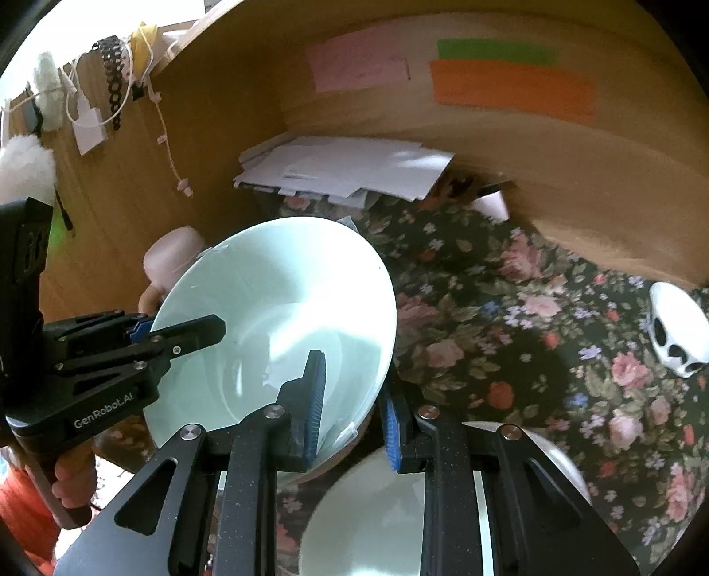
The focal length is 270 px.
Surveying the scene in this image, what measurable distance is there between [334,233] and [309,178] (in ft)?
0.491

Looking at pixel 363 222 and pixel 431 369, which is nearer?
pixel 431 369

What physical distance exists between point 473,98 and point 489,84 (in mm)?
30

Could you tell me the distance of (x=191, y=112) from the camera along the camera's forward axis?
25.8 cm

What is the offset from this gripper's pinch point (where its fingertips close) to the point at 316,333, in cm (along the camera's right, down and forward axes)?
(-1.9, -1.3, 3.0)

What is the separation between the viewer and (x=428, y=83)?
0.254 m

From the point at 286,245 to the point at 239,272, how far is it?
0.128 feet

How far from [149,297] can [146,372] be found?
0.192 meters

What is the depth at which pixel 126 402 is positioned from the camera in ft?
0.256

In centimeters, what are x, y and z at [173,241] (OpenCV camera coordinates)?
(-19.0, -5.7, 25.2)

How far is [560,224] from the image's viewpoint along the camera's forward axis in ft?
0.900

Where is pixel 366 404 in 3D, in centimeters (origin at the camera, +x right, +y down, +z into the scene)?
(0.6, 3.7, 8.7)

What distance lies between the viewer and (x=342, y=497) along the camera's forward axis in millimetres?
145

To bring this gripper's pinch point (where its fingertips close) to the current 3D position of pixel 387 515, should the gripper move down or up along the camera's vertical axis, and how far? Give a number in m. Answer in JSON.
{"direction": "down", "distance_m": 0.119}

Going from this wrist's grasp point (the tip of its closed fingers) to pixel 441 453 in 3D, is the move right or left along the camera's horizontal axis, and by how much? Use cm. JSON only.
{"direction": "right", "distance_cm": 2.3}

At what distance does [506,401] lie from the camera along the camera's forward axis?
195 millimetres

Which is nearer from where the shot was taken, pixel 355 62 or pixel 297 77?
pixel 355 62

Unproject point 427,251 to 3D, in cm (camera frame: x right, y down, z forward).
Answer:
(8.7, -4.6, 28.6)

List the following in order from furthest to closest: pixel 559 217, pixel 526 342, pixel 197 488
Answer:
1. pixel 559 217
2. pixel 526 342
3. pixel 197 488

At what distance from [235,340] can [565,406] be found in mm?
276

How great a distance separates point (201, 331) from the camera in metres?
0.146

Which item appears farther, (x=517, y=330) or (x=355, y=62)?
(x=355, y=62)

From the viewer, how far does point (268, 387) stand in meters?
0.149

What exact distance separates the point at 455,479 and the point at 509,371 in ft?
0.684

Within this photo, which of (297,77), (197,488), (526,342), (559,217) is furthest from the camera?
(297,77)

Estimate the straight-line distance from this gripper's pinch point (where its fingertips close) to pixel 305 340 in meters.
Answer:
0.041

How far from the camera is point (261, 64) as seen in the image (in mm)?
312
